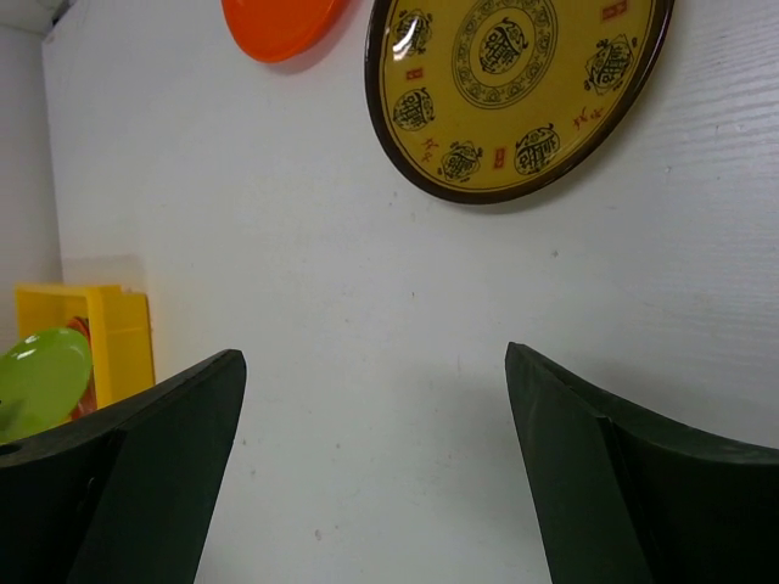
Operator: Is the arm lined up on the orange plate located at (272, 29), give or take 0.031 m?
A: No
B: Yes
Robot: A
Operator: Please say if the gold-patterned plate located at (493, 94) is on the left or right of the tool.
A: right
B: left
Robot: A
Operator: Along the approach vector, what's the offset from the TCP to the gold-patterned plate located at (493, 94)?
A: 0.04 m
B: 0.06 m
C: 0.09 m
D: 0.14 m
Robot: D
Operator: What is the forward (approach-axis) distance from the jaw tips to the orange plate located at (272, 29)?
A: 0.26 m
B: 0.18 m
C: 0.38 m
Robot: A
